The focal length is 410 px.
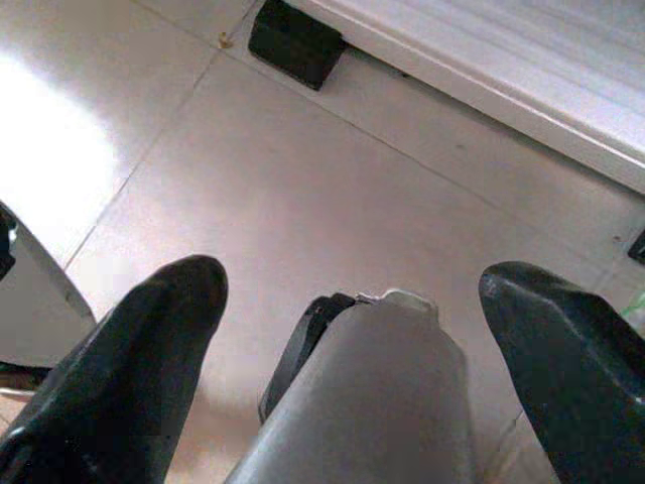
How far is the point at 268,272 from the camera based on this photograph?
0.501m

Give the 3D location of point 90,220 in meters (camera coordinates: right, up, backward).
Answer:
(-0.312, 0.022, -0.544)

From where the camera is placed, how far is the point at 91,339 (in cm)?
6.5

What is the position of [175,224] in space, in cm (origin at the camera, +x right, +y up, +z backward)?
(-19.1, 1.7, -52.8)

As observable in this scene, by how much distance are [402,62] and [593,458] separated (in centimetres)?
48.3

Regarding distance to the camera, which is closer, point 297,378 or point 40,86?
point 297,378

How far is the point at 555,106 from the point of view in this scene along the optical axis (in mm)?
408

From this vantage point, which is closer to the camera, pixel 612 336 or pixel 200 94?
pixel 612 336

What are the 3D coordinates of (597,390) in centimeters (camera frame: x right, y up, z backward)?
(4.2, -2.3, -6.2)

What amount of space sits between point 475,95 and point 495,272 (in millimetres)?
416

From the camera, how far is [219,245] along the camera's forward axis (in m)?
0.515

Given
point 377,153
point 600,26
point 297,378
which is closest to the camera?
point 297,378

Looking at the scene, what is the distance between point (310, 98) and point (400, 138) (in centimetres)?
12.6

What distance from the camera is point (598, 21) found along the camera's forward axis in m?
0.392

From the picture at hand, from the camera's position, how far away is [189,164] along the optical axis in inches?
21.03

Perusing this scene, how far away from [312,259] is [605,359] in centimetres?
43.8

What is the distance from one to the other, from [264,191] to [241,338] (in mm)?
183

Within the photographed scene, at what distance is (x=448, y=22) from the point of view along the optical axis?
0.432 metres

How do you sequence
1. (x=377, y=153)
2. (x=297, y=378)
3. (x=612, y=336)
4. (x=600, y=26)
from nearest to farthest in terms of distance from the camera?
1. (x=612, y=336)
2. (x=297, y=378)
3. (x=600, y=26)
4. (x=377, y=153)

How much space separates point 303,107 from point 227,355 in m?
0.323

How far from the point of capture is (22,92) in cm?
57.5

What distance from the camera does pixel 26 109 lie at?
0.571 m

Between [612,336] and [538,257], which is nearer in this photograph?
[612,336]
